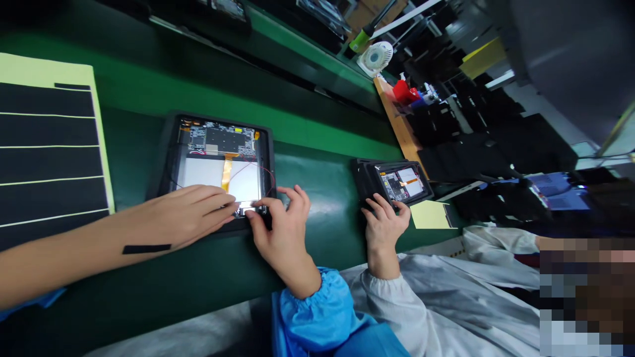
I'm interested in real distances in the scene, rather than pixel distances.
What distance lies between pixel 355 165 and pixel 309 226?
237 millimetres

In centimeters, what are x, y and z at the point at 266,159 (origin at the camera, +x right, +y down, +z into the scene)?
(-8.1, -3.9, 28.3)

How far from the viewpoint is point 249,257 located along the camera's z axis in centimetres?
23.6

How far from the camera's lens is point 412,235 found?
0.45 meters

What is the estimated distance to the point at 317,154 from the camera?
1.246 feet

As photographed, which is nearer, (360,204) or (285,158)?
(285,158)

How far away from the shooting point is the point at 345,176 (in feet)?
1.32

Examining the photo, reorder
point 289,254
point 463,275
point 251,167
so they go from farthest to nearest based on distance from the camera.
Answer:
1. point 463,275
2. point 251,167
3. point 289,254

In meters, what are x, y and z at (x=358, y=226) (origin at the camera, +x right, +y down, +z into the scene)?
(0.115, 0.162, 0.369)

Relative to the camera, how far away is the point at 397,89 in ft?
2.57

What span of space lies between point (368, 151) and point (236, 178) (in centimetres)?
41.5

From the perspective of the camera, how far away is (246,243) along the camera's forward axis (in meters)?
0.23

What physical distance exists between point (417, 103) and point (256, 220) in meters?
1.15

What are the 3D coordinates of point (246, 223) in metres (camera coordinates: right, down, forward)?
(-0.098, 0.098, 0.235)

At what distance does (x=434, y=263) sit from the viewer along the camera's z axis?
0.50 m

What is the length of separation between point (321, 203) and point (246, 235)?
16.3cm

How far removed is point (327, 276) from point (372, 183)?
26.4 centimetres

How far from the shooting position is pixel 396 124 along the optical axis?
0.68 metres

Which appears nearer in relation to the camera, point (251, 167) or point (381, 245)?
point (251, 167)

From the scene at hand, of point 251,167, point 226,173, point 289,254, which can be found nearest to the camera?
point 289,254

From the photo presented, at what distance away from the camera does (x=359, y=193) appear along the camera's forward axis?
405mm

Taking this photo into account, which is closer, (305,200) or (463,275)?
(305,200)

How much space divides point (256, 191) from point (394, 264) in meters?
0.34
